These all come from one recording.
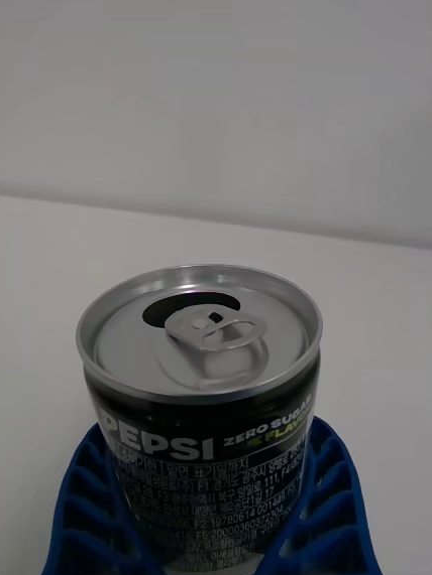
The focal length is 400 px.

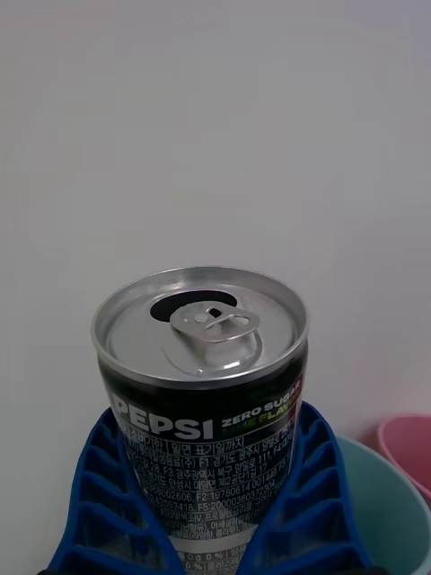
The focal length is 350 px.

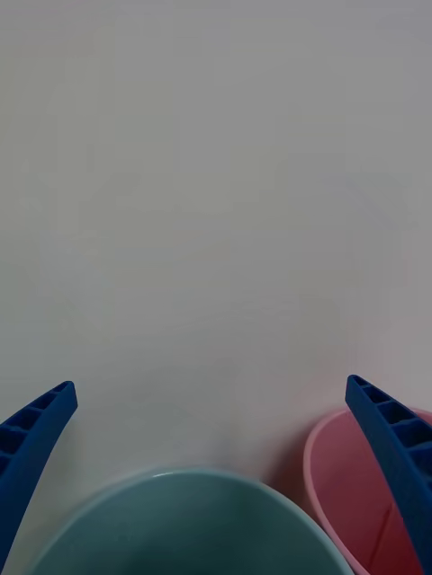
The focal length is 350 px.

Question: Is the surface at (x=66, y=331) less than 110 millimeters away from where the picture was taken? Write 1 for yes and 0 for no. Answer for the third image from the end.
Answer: 0

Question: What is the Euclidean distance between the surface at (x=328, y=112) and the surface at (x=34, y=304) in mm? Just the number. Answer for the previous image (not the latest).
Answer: 292

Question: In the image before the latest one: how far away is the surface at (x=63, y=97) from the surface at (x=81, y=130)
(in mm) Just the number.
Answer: 24

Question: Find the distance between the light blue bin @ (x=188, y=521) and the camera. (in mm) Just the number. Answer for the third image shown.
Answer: 226

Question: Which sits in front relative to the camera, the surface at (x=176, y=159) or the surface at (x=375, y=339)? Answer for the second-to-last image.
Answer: surface at (x=176, y=159)

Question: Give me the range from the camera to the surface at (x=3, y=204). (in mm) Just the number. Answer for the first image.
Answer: 319

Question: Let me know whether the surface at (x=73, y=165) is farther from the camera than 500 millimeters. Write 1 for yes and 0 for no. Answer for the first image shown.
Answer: 0

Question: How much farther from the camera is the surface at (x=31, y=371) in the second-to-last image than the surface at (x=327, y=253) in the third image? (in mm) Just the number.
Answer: 38

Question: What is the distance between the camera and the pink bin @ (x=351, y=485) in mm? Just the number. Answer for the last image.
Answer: 308

